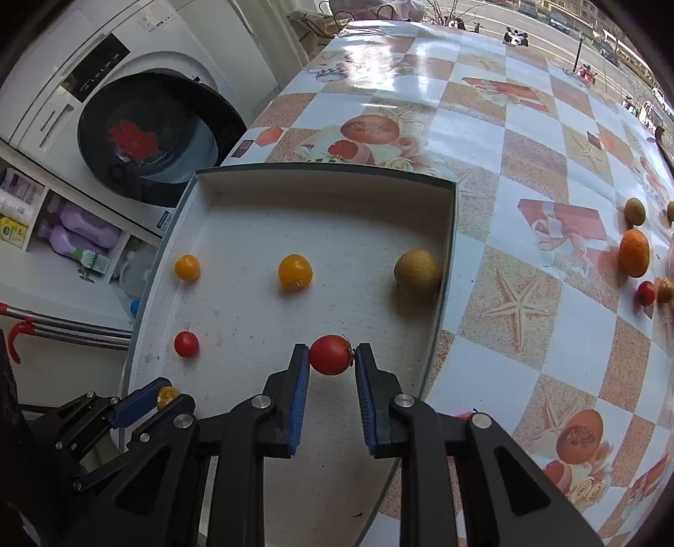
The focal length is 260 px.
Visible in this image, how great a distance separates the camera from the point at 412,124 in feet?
0.61

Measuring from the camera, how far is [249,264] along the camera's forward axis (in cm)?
18.5

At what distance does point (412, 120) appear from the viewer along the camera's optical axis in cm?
18.6

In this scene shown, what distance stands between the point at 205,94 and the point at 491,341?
0.53 metres

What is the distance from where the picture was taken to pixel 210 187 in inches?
8.05

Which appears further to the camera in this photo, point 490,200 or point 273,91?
point 273,91

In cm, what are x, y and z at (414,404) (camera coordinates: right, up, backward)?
(2.8, -3.9, -7.6)

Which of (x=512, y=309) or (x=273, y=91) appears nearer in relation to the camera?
(x=512, y=309)

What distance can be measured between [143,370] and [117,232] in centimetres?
77.7

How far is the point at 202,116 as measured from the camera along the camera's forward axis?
38.1 centimetres

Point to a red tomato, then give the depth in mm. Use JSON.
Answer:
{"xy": [331, 354], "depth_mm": 115}

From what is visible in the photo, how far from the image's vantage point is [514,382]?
4.72 inches

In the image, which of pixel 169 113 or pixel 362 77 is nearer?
pixel 362 77

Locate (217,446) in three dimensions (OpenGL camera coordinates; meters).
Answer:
(-0.035, -0.050, -0.065)

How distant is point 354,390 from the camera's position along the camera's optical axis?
5.64 inches

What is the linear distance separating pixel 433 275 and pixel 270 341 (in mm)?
109

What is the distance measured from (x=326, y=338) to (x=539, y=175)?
20.6cm

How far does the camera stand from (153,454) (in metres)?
0.05
